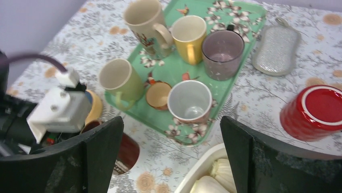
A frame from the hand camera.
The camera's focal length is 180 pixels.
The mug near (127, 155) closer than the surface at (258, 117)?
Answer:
yep
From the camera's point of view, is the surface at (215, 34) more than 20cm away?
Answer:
yep
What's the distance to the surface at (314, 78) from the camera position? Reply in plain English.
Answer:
About 39.0cm.
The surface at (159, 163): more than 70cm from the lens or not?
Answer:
nope
